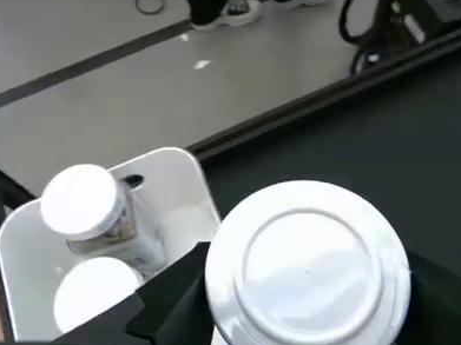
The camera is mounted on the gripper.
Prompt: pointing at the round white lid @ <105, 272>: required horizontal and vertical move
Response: 9.7 centimeters to the left; 5.4 centimeters down

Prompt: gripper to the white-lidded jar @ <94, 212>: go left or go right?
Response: left

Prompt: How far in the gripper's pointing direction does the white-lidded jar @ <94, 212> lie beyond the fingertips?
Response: 10.3 centimeters

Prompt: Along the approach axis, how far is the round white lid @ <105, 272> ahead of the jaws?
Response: 8.8 centimeters

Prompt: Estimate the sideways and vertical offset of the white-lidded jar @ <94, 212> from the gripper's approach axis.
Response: 10.4 centimeters to the left; 2.4 centimeters down

